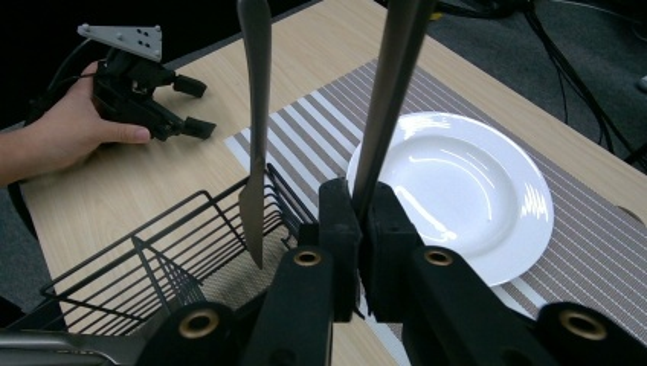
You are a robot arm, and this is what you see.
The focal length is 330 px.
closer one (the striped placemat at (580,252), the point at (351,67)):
The striped placemat at (580,252).
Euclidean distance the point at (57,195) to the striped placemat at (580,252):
59.4 centimetres.
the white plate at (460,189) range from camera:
37.6 centimetres.
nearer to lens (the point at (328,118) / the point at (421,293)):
The point at (421,293).
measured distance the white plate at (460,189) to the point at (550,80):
131.9 centimetres.
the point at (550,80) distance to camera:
135.1 centimetres.
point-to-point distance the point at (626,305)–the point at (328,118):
37.3 centimetres.
